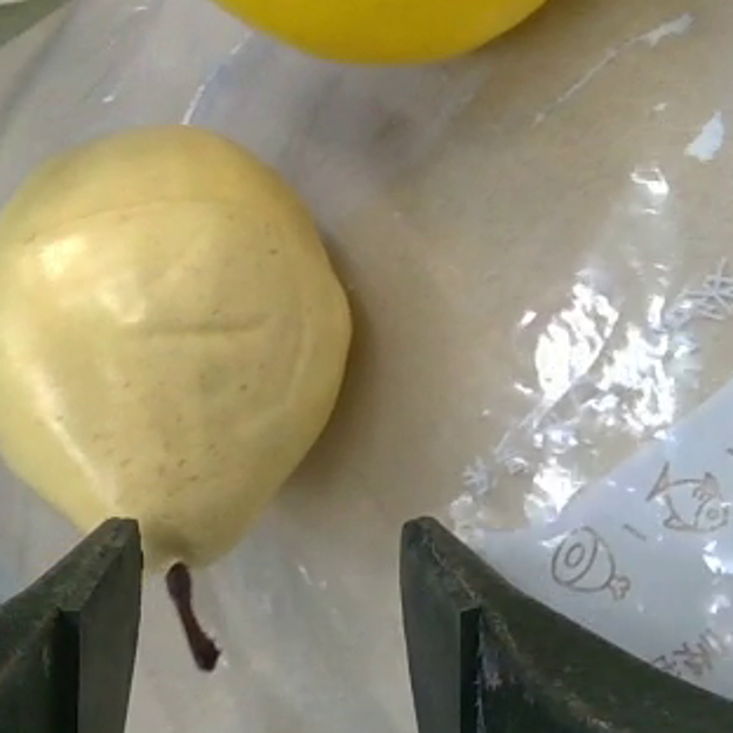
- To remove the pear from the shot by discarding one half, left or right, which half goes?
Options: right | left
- left
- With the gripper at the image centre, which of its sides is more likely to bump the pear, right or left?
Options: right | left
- left
